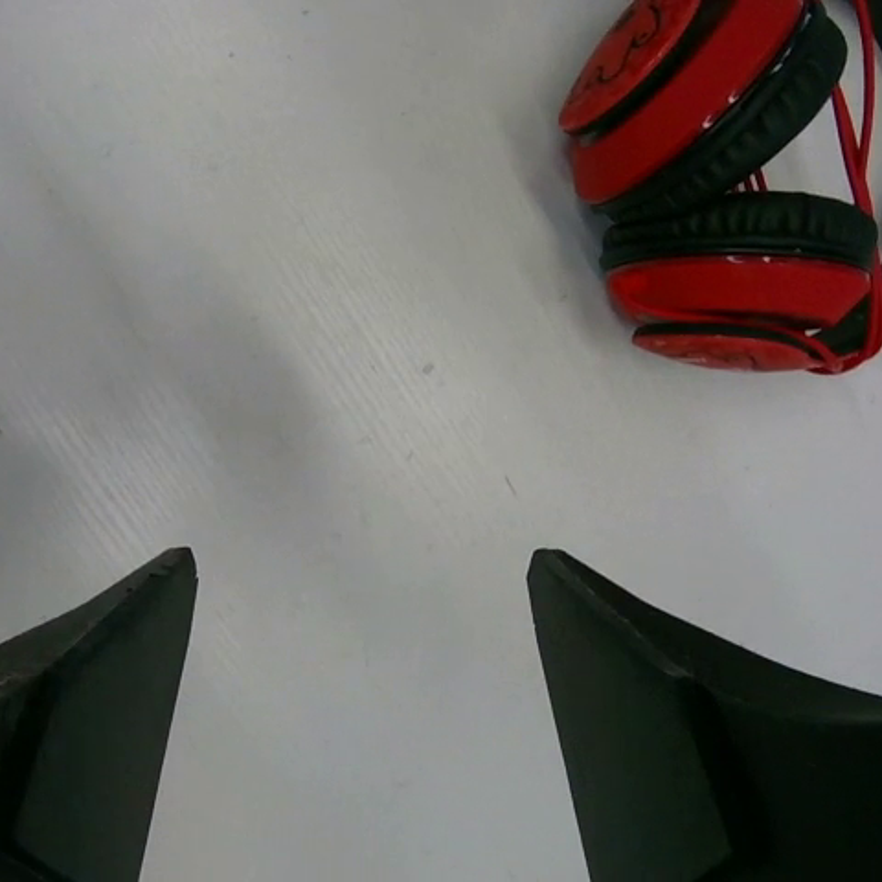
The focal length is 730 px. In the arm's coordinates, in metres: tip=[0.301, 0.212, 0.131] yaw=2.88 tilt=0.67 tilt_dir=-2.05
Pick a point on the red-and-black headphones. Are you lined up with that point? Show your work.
Red-and-black headphones: pixel (741, 276)
Going straight down, the gripper lands at: (300, 438)
Gap right in the picture: about 0.132 m
Gap up in the picture: about 0.060 m
Picture right, in the arm's axes = (cos(yaw), sin(yaw)) = (cos(2.88), sin(2.88)) = (-0.966, 0.259)
Picture up, in the arm's axes = (-sin(yaw), cos(yaw)) = (-0.259, -0.966)
Move = gap right * picture right + gap up * picture up = 0.132 * (-0.966, 0.259) + 0.060 * (-0.259, -0.966) = (-0.143, -0.024) m
Target = tip + move = (0.301, 0.212) + (-0.143, -0.024) = (0.158, 0.188) m
Distance to move = sqrt((-0.143)^2 + (-0.024)^2) = 0.145 m
Lined up (within 0.02 m)? 0.145 >= 0.02, so no
